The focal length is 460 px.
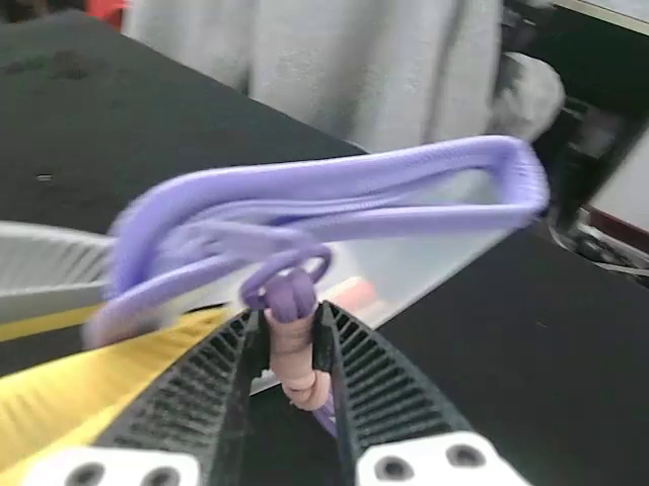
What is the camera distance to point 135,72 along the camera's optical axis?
0.486m

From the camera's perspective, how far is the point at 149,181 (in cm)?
37.9

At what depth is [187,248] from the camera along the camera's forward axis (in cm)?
12.3

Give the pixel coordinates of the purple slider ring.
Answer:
(289,279)

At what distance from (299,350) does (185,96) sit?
39.9 centimetres

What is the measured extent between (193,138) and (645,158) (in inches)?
57.15

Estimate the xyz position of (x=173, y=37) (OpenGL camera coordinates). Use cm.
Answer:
(-20.2, 27.9, -64.6)

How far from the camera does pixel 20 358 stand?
27.9cm

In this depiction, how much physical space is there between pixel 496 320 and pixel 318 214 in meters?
0.252

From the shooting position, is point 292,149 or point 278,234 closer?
point 278,234

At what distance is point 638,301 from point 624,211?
135.7 centimetres

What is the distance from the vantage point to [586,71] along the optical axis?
129.5cm

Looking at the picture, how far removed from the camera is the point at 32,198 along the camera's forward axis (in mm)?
347

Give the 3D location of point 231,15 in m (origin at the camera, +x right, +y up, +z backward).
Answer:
(-0.120, 0.305, -0.636)

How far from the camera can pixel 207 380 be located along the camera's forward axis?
9.6 cm

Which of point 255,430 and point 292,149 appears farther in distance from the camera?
point 292,149

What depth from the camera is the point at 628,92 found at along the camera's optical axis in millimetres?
1281

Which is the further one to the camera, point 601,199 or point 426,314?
point 601,199
